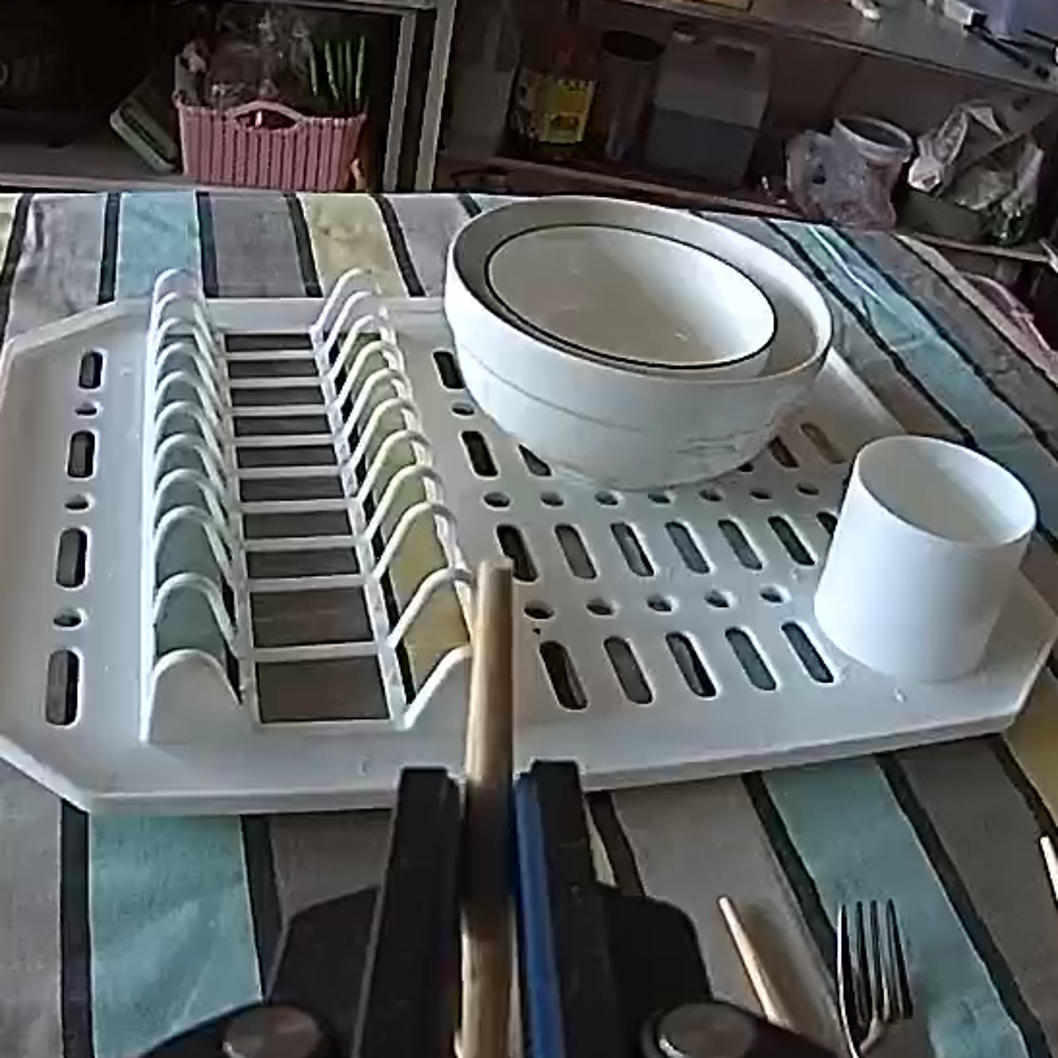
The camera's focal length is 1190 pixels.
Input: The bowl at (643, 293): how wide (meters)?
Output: About 0.143 meters.
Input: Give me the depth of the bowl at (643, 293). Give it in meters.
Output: About 0.500 meters.
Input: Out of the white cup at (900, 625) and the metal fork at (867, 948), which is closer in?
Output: The metal fork.
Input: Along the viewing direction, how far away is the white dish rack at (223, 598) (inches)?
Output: About 13.9 inches.
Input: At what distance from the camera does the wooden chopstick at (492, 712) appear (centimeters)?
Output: About 13.9 centimeters.
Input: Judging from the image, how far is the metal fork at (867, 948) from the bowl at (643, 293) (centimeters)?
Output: About 28.9 centimeters.
